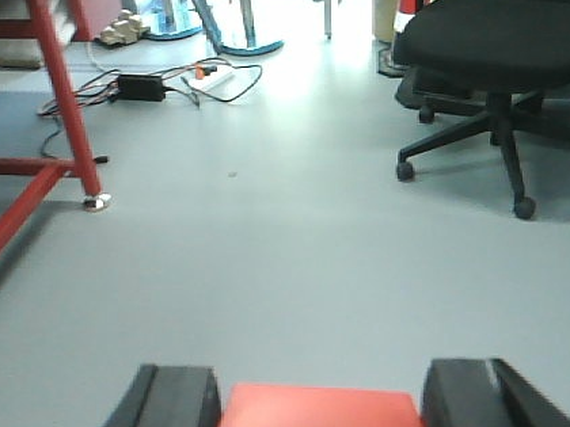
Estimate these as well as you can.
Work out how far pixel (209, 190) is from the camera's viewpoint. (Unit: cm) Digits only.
200.6
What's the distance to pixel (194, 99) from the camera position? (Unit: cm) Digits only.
252.9
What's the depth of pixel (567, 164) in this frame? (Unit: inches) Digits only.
77.6
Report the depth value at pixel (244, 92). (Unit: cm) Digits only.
254.3
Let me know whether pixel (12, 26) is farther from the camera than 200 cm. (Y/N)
N
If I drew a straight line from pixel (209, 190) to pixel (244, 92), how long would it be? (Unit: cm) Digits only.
66.7
